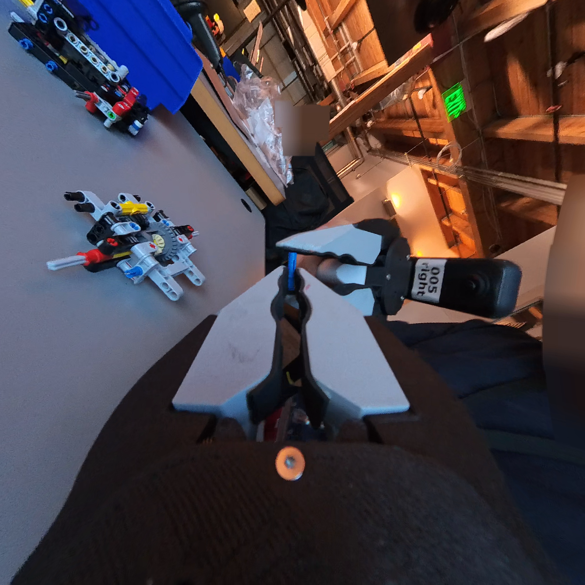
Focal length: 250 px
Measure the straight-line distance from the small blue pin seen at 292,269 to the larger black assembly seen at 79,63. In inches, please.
11.4 in

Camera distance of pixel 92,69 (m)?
0.226 m

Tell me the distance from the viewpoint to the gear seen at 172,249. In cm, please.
18.4 cm

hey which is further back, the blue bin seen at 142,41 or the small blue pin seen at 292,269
the blue bin

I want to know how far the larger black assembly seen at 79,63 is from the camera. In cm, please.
22.4 cm

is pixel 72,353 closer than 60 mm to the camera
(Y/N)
N

